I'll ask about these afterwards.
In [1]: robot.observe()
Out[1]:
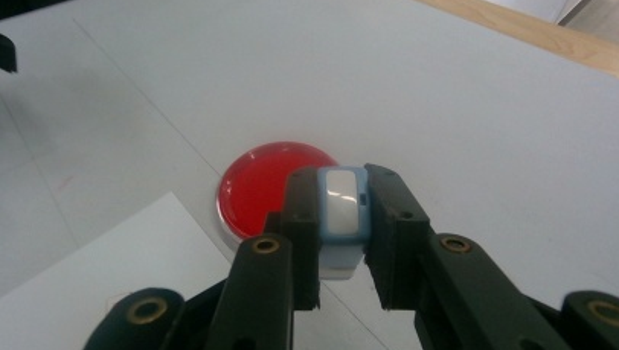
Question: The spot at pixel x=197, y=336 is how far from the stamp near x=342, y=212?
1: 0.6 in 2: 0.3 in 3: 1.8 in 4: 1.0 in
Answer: 3

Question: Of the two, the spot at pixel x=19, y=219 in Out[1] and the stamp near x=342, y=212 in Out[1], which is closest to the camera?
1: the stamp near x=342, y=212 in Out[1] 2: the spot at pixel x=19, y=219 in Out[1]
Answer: 1

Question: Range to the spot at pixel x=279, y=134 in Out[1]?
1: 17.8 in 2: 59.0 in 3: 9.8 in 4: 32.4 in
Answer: 3

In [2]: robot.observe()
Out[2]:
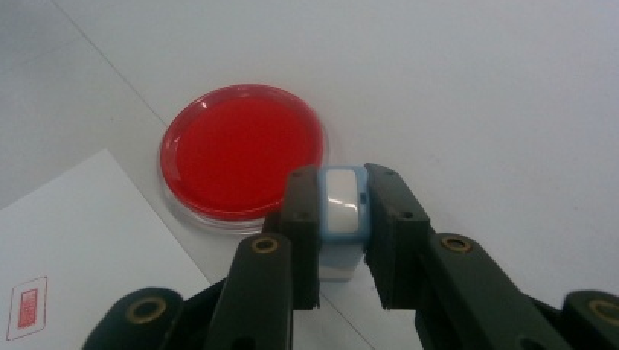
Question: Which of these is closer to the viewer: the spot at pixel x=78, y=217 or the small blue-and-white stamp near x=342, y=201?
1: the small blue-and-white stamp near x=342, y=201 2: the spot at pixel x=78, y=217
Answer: 1

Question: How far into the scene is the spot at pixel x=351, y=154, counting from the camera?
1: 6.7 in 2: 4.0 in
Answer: 1

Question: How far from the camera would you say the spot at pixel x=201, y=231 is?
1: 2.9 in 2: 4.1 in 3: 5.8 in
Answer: 3

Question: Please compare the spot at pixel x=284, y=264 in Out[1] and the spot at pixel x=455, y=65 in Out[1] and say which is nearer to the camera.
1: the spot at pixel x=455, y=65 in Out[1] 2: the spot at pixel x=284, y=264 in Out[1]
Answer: 2

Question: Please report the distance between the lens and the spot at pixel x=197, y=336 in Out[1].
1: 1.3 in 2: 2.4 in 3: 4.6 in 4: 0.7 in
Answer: 2

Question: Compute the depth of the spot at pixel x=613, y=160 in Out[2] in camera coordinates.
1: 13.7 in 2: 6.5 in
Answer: 2

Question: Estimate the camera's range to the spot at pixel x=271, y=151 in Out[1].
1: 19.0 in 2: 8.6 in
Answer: 2

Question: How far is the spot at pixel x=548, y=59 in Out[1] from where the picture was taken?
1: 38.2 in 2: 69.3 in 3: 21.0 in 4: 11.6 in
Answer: 4

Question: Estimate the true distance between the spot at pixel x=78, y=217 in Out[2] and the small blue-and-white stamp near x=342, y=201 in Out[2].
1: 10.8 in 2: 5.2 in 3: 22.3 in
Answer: 2

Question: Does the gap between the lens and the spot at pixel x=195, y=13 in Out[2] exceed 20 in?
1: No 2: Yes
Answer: 1

